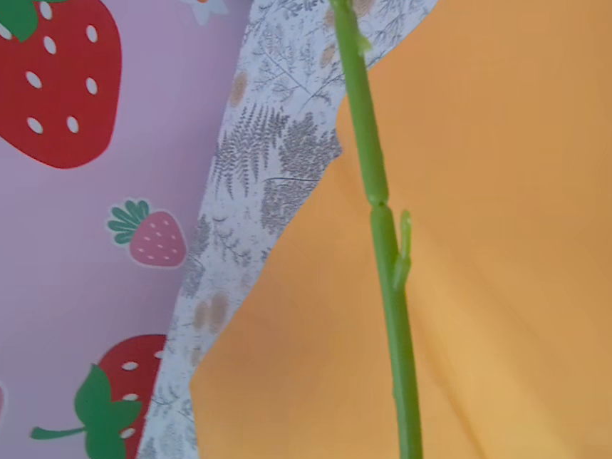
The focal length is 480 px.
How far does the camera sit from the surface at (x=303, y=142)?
17.3 inches.

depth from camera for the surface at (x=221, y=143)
23.4 inches.

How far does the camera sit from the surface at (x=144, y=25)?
24.5 inches.

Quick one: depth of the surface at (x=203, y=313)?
20.8 inches.

